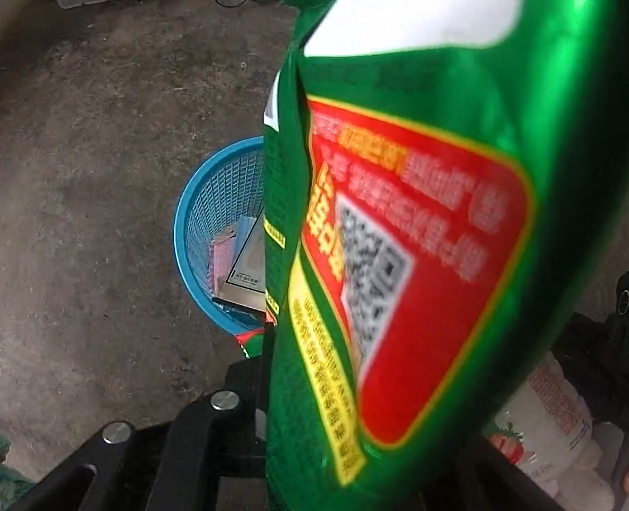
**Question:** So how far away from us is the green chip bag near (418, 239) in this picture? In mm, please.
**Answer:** It's 45mm away.

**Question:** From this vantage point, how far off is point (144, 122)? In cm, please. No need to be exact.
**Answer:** Depth: 57cm.

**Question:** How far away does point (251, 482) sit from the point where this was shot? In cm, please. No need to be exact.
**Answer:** The camera is 47cm from point (251, 482).

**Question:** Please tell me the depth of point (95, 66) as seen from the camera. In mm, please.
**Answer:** Maybe 568mm.

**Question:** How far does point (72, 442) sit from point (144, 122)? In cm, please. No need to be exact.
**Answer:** Just about 60cm.

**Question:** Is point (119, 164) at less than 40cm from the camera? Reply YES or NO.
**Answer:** NO

